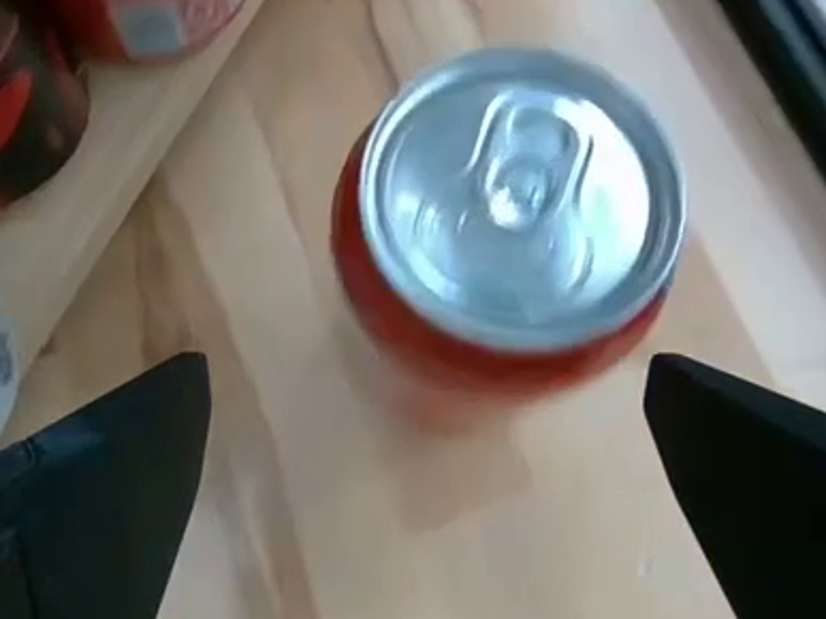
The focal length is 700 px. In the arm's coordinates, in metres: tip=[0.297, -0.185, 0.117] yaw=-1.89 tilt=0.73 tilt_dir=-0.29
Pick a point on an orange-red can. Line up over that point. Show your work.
Orange-red can: at (513, 233)
Going straight down, the gripper lands at: (440, 404)
Error right in the picture ≈ 0.012 m
Error up in the picture ≈ 0.025 m
Picture right, in the arm's axes = (cos(yaw), sin(yaw)) = (cos(-1.89), sin(-1.89)) = (-0.314, -0.949)
Picture up, in the arm's axes = (-sin(yaw), cos(yaw)) = (0.949, -0.314)
Move = error right * picture right + error up * picture up = 0.012 * (-0.314, -0.949) + 0.025 * (0.949, -0.314) = (0.020, -0.019) m
New position = tip + move = (0.297, -0.185) + (0.020, -0.019) = (0.317, -0.204) m
Distance to move = sqrt(0.020^2 + (-0.019)^2) = 0.028 m
Lined up already (within 0.02 m)? 0.028 >= 0.02, so no
